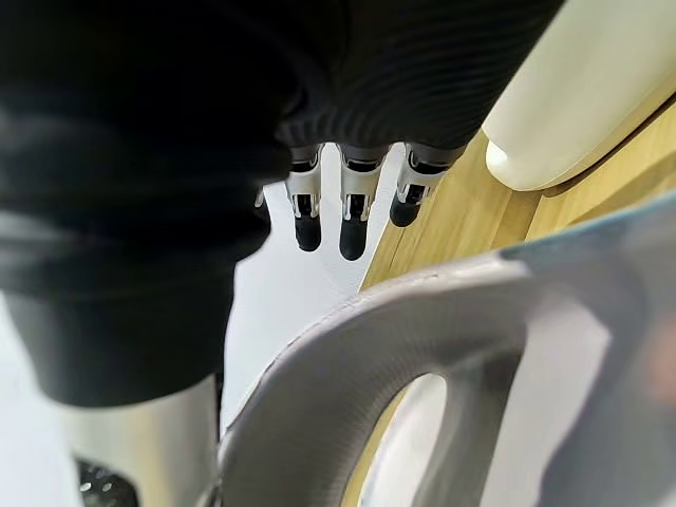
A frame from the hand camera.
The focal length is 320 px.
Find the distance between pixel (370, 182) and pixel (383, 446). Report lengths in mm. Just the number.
114
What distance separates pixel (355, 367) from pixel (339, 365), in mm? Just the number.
5
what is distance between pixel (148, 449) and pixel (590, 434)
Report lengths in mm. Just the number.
105
